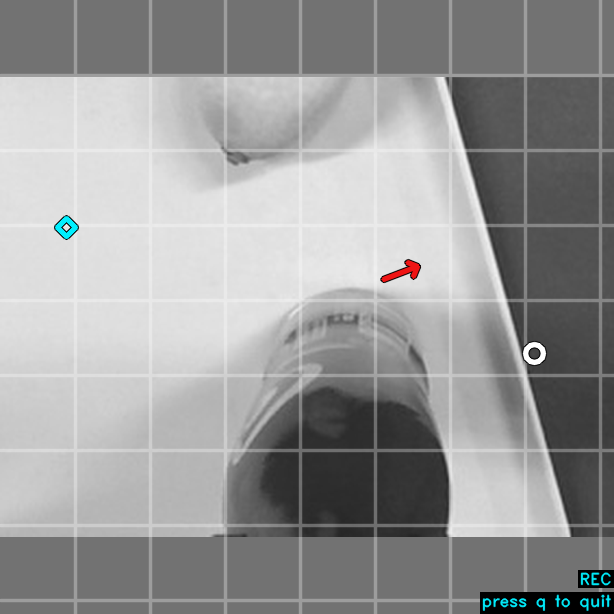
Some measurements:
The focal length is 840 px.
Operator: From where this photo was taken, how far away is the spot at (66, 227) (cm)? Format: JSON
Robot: {"value_cm": 28.7}
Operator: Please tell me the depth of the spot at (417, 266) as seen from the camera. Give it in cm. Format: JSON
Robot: {"value_cm": 28.5}
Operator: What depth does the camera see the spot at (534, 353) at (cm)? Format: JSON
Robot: {"value_cm": 29.1}
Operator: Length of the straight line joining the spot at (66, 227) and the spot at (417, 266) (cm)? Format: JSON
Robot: {"value_cm": 11.9}
